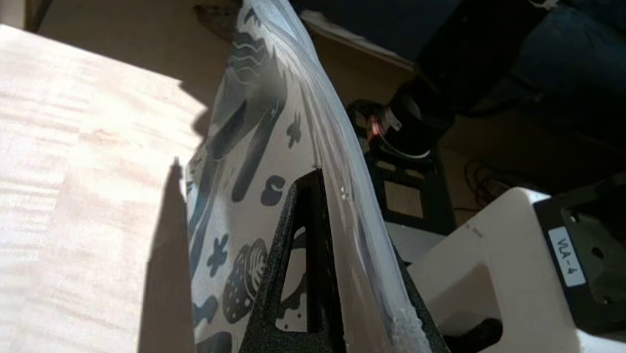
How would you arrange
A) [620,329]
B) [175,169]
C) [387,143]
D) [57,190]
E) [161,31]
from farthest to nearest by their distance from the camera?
[161,31] → [387,143] → [175,169] → [57,190] → [620,329]

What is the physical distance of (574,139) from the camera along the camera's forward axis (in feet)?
6.583

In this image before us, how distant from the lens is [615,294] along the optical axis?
0.949 ft

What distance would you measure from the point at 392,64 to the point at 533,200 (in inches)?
51.59

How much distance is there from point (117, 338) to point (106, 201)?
0.096 metres

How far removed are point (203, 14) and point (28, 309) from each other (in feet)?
5.494

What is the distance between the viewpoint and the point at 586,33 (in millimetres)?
1733

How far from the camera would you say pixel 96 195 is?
0.319 m

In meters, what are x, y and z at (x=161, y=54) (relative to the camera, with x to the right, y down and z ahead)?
(-0.502, -0.399, 1.566)

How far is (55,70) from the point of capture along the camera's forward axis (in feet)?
1.199

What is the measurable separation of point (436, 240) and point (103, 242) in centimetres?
43.6

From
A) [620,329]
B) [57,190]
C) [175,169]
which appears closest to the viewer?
[620,329]

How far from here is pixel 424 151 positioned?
679 mm

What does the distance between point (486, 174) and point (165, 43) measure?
1.346m

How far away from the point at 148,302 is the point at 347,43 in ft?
4.336

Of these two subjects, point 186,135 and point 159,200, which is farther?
point 186,135

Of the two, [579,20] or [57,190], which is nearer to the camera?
[57,190]

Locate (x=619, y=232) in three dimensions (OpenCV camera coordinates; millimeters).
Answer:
(202, 38, 325)

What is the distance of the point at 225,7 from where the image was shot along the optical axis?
6.119 feet

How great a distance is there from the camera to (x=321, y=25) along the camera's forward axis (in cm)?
144.9

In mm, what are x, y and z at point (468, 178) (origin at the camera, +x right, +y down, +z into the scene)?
(612, 10, 1937)

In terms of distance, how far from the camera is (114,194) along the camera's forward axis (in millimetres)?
326

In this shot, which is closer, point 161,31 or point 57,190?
point 57,190
